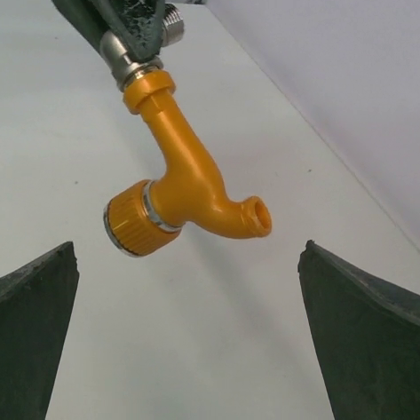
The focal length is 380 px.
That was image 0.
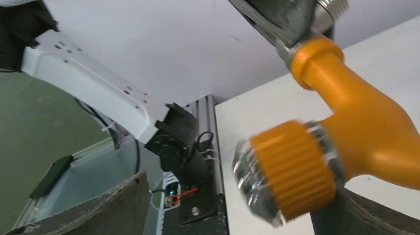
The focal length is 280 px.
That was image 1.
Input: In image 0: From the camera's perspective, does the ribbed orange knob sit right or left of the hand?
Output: Left.
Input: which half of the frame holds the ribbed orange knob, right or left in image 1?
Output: Right.
